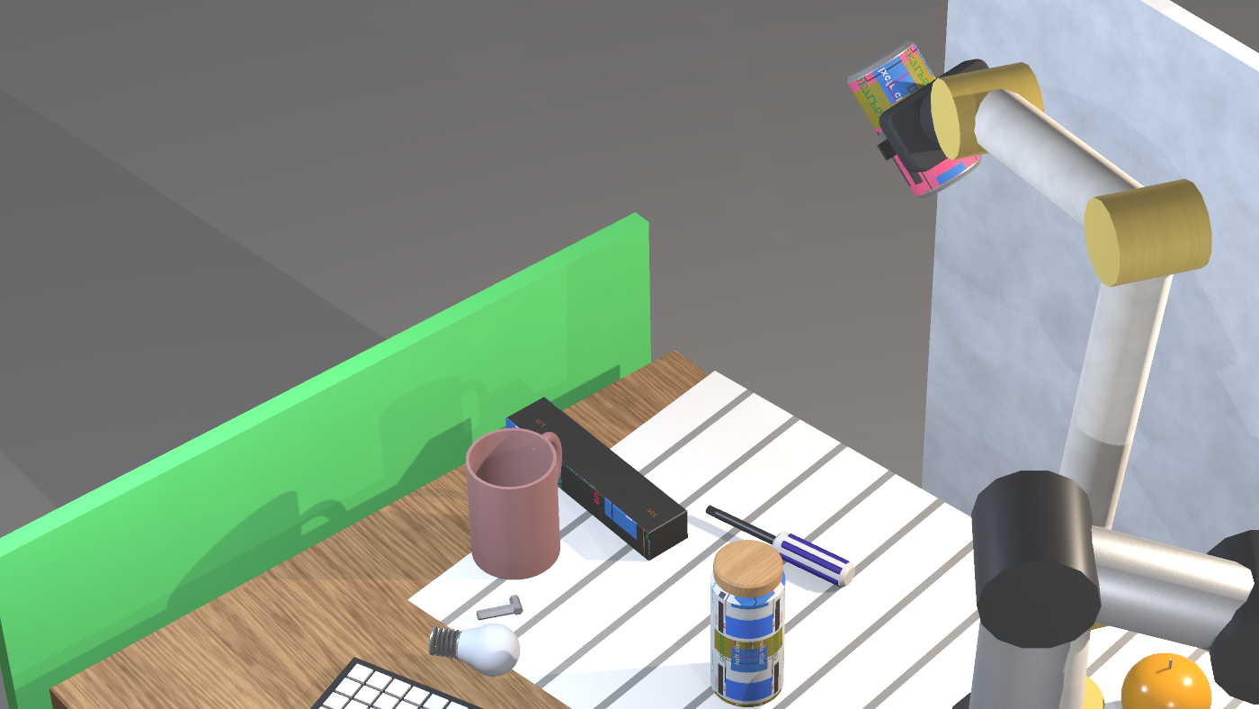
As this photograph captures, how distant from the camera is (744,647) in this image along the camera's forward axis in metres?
2.772

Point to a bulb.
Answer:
(478, 647)

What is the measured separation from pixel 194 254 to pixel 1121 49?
178.8 centimetres

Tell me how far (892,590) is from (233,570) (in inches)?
23.53

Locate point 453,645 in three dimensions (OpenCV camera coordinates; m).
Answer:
(-0.151, 0.249, 2.848)

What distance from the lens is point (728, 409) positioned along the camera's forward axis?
3.118 meters

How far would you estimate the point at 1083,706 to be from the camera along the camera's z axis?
9.098 ft

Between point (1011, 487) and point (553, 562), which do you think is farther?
point (553, 562)

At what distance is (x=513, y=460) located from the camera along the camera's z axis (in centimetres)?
296.0

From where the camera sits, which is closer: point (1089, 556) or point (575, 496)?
point (1089, 556)

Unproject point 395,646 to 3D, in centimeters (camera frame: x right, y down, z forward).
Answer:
(-20.4, 25.4, 289.0)

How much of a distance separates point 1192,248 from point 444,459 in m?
0.989

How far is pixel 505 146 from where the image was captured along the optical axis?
4650mm

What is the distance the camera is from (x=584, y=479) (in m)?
2.997

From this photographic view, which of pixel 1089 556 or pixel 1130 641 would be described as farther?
pixel 1130 641

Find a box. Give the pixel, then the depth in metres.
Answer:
(608,483), 2.992 metres

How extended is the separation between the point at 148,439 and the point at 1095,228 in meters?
2.068

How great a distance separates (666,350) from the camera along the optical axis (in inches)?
169.64

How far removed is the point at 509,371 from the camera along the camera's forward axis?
312.5cm
